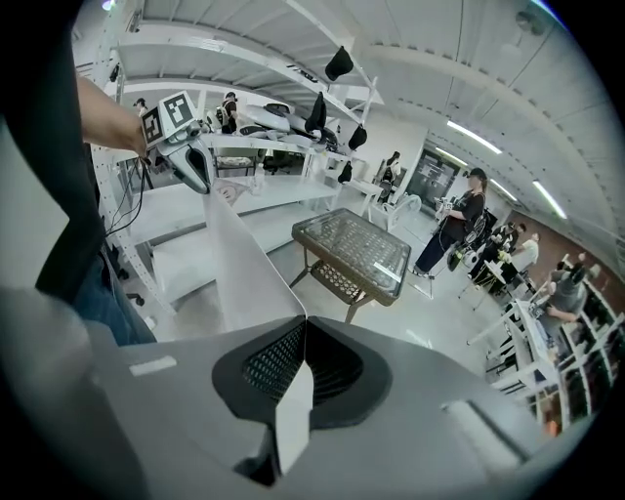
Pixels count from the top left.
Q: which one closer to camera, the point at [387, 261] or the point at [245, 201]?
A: the point at [387, 261]
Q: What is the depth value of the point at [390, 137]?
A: roughly 337.0 centimetres
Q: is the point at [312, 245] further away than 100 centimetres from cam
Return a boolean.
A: false
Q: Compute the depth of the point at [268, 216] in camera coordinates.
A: roughly 175.4 centimetres
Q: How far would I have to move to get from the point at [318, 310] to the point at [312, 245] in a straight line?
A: roughly 63.0 centimetres
